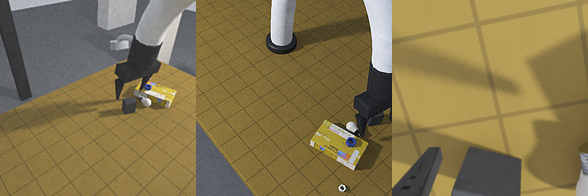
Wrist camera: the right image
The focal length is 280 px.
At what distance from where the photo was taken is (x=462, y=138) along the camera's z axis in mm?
164

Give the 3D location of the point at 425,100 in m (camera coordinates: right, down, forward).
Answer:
(-0.035, 0.001, 0.159)

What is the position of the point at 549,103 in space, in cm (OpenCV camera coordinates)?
(3.3, 0.3, 15.0)

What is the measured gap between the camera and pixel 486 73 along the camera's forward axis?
5.87 inches

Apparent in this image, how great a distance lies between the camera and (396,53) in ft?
0.50

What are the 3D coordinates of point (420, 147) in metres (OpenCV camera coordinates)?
(-0.041, 0.029, 0.169)

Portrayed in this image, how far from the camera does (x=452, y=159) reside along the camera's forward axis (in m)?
0.17

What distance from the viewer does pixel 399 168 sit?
176 millimetres

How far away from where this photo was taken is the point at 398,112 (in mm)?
163

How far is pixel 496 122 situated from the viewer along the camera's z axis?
0.16 metres

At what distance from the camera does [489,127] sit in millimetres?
160

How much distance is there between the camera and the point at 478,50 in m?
0.14
